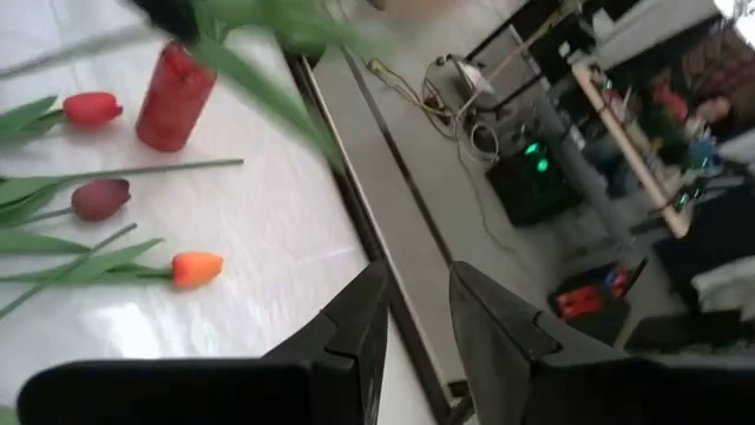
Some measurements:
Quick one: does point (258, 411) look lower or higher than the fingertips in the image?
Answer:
lower
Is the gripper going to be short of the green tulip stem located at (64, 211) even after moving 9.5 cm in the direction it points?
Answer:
yes
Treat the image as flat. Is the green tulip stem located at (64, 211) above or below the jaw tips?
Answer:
above
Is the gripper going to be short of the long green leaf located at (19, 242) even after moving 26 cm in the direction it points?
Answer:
no
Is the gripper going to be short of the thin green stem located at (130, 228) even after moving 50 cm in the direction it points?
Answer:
no
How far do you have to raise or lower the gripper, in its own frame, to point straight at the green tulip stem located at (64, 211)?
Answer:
6 cm down
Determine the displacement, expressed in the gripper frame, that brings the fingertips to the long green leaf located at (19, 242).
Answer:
31 cm left / 7 cm down / 18 cm forward
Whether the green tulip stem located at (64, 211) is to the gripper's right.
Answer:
no
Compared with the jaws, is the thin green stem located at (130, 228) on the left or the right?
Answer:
left
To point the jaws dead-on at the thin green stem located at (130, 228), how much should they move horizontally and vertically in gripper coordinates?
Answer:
26 cm left / 8 cm down
